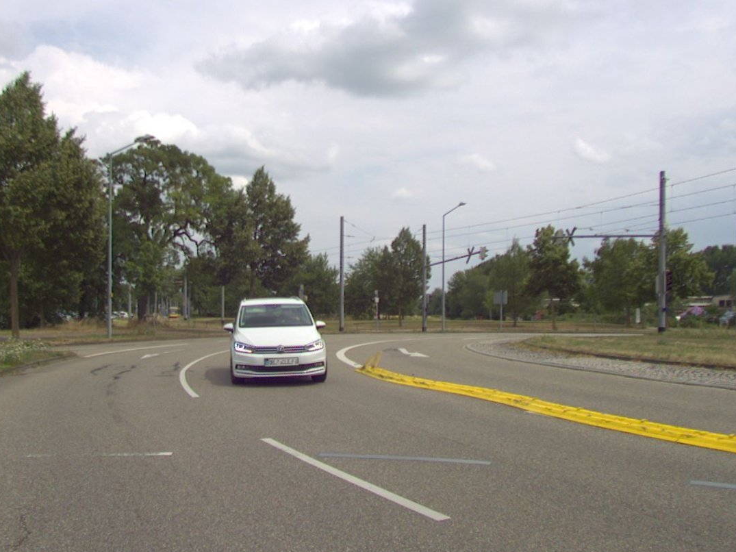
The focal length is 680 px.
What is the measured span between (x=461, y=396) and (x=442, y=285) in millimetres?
47469

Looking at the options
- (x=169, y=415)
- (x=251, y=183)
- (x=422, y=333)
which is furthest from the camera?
(x=422, y=333)

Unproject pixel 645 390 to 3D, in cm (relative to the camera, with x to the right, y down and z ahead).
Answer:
(495, 202, 1316)

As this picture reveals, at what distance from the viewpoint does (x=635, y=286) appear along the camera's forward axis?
66.2m

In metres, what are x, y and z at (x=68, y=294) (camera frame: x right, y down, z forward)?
(-19.76, 1.16, 42.92)

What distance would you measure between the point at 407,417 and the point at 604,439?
8.65 feet

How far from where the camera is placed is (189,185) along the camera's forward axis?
156ft

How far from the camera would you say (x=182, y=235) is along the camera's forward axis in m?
50.4

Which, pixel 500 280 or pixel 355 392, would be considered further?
pixel 500 280

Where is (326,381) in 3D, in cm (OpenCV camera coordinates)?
(-90, 223, 1476)

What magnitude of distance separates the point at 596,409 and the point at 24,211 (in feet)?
80.3

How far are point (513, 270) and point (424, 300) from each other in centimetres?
1704

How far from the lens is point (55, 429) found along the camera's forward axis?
8533mm

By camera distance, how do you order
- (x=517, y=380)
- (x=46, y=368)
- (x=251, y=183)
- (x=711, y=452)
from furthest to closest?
(x=251, y=183) → (x=46, y=368) → (x=517, y=380) → (x=711, y=452)

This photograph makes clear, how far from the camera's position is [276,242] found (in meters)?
48.2

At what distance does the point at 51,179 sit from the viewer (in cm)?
2858

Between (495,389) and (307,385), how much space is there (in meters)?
3.61

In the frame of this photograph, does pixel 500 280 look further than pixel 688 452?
Yes

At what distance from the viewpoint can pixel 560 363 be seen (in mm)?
18970

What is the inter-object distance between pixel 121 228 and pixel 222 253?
28.5 feet

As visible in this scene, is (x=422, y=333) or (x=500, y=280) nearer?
(x=422, y=333)

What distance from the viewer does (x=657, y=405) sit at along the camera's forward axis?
10.9 metres

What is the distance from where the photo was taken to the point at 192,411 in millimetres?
10108
